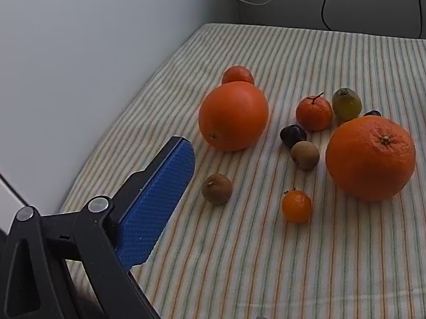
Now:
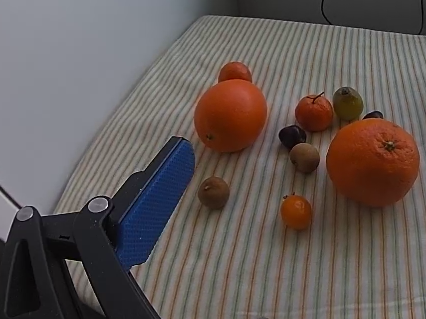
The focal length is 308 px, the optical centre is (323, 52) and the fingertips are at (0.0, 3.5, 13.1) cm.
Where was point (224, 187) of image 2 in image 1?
[227, 184]
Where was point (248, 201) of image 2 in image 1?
[250, 197]
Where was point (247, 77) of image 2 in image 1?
[249, 80]
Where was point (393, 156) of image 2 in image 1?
[389, 150]
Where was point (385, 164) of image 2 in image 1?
[382, 158]
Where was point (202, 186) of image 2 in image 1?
[206, 183]
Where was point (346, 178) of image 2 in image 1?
[345, 173]
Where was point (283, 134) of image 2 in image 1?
[284, 134]
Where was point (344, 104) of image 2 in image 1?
[343, 104]
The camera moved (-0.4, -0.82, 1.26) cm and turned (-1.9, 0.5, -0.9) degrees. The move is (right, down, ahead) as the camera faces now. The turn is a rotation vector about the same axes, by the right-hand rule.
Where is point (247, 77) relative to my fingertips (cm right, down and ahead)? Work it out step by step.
Match in image 1: (249, 80)
Lens distortion: small
Without the rotation = (249, 80) rotated by (1.9, -0.5, 0.9) degrees = (246, 69)
Shift in y = 69 - 77 = -8 px, too small to triangulate
Depth ~ 33.0 cm
Right of the camera ~ -8.4 cm
Down from the camera ~ 2.8 cm
From the fingertips = (right, down, depth) - fingertips = (-8.4, 2.8, 33.0) - (0.0, 3.5, 13.1) = (-8.4, -0.7, 19.9) cm
Would the fingertips close on that exact spot? no
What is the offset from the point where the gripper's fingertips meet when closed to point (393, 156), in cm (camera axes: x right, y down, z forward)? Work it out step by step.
Match in image 1: (389, 150)
Lens distortion: too large to triangulate
Depth ~ 21.1 cm
Right of the camera ~ 5.1 cm
Down from the camera ~ 7.6 cm
From the fingertips = (right, down, depth) - fingertips = (5.1, 7.6, 21.1) - (0.0, 3.5, 13.1) = (5.1, 4.1, 8.0) cm
Would the fingertips close on that exact spot? no
